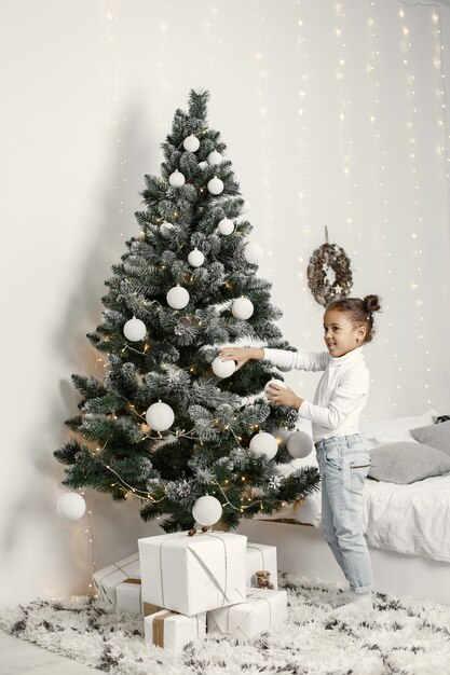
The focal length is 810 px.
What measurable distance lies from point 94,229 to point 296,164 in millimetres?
1379

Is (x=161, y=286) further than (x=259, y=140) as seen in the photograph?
No

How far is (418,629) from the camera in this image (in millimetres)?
2609

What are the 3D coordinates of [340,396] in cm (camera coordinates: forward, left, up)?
(289, -41, -21)

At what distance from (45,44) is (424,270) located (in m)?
2.81

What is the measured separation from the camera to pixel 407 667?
2.27m

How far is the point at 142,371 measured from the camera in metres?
2.96

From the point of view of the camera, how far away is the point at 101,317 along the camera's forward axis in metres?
3.15

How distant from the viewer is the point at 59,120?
334 cm

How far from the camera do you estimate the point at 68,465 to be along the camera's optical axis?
3.07 meters

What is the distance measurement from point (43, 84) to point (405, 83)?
2.67m

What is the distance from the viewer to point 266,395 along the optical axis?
2.98 m

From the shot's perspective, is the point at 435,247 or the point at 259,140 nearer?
the point at 259,140

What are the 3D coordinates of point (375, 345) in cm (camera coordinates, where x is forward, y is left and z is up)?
(473, -87, -5)

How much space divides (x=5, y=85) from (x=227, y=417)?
1565 mm

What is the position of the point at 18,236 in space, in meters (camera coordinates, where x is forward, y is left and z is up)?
(3.19, 0.81, 0.40)

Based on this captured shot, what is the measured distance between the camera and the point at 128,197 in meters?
3.57

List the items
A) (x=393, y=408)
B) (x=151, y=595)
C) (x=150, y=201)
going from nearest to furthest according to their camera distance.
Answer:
(x=151, y=595) < (x=150, y=201) < (x=393, y=408)

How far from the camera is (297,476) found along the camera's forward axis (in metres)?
3.01

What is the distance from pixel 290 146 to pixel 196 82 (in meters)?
0.70

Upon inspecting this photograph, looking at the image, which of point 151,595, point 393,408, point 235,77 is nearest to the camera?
point 151,595

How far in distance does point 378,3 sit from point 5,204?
9.66ft
